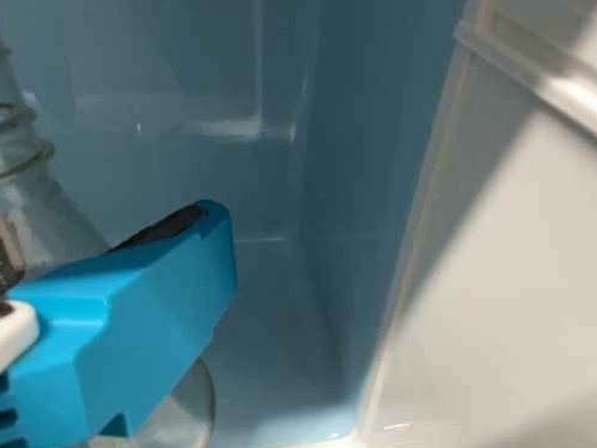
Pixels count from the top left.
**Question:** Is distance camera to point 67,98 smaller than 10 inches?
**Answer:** yes

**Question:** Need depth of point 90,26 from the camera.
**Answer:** 20.1 centimetres

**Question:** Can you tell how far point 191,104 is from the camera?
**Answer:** 22.3 centimetres

